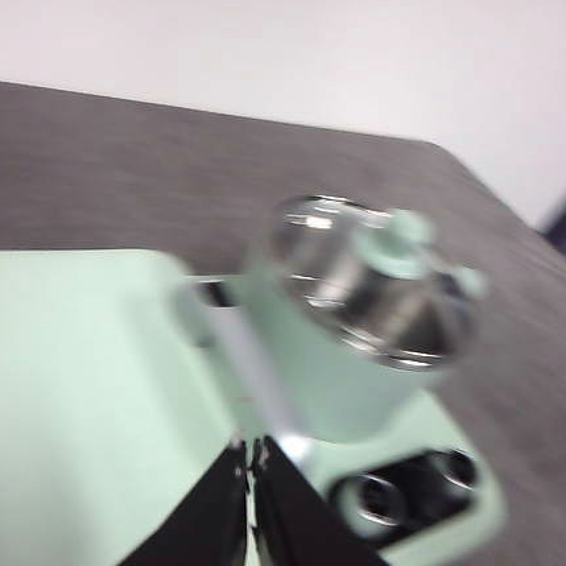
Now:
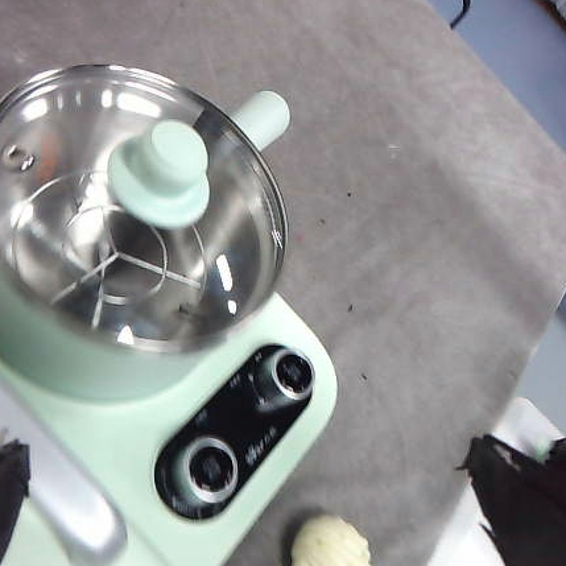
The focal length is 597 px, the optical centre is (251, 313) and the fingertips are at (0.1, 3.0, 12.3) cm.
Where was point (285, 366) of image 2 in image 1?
[456, 461]
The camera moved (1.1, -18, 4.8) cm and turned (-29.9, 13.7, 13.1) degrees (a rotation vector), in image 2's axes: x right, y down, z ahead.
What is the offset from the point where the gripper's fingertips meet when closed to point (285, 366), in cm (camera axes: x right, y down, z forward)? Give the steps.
Same point in image 1: (456, 461)
Lens distortion: small
Corrected for the turn = (456, 461) rotated by (29.9, -13.7, -13.1) degrees = (298, 110)
Parallax in y = 110 - 366 = -256 px
Pixels from centre = 110 - 313 = -203 px
Depth = (focal length * move down - pixels from centre * move ahead) / parallax = (597 * (-18) - (-203) * 4.8) / (-256) = (-10746 - (-974.4)) / (-256) = -9771.6 / (-256) = 38.2 cm
Right of the camera = (x - centre x) * depth / focal length = (285 - 251) * 38.2 / 597 = 2.2 cm
Down from the camera = (y - centre y) * depth / focal length = (366 - 313) * 38.2 / 597 = 3.4 cm
Offset = (right, down, depth) - fingertips = (2.2, 3.4, 38.2) - (0.1, 3.0, 12.3) = (2.1, 0.4, 25.9) cm
Between the fingers? no
